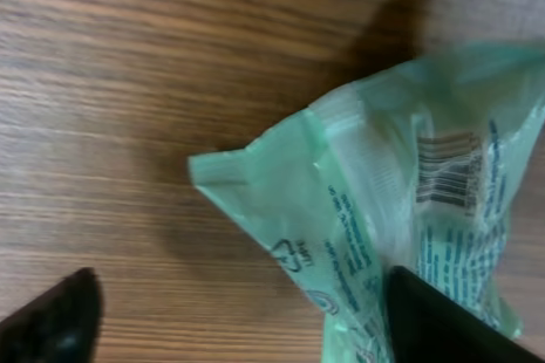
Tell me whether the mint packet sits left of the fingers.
no
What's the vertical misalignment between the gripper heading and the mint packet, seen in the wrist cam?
up 2.5cm
